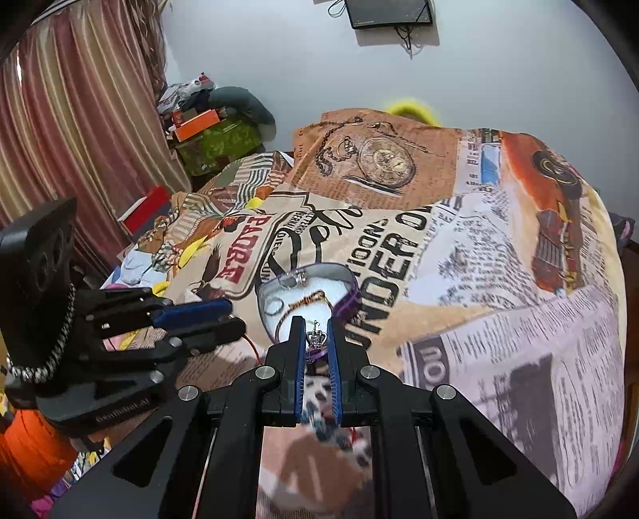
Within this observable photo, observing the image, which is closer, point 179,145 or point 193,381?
point 193,381

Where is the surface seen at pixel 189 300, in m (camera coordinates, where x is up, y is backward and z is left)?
(-0.048, -0.295, 0.161)

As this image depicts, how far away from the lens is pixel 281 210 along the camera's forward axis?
0.49 meters

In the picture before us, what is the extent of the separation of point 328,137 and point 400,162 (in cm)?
17.1

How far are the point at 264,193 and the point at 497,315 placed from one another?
838 mm

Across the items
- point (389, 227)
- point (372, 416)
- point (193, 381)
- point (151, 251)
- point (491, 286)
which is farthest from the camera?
point (151, 251)

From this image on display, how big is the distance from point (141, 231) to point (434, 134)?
4.035 feet

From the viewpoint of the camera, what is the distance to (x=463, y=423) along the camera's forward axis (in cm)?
5.0

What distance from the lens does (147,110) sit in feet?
3.91

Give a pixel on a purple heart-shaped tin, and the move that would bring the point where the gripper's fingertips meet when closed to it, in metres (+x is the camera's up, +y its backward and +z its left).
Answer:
(352, 298), offset (0.006, -0.093, -0.036)

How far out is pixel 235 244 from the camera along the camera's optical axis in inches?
13.11

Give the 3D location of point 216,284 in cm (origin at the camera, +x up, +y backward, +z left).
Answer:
(-2.6, -29.7, 12.0)

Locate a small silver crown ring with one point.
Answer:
(316, 338)

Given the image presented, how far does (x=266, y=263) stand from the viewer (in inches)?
12.23

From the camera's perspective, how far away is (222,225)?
1.268ft

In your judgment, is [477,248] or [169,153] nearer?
[477,248]

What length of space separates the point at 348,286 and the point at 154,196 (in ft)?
3.87

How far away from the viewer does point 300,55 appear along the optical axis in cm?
103.1

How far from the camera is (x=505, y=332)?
150 mm
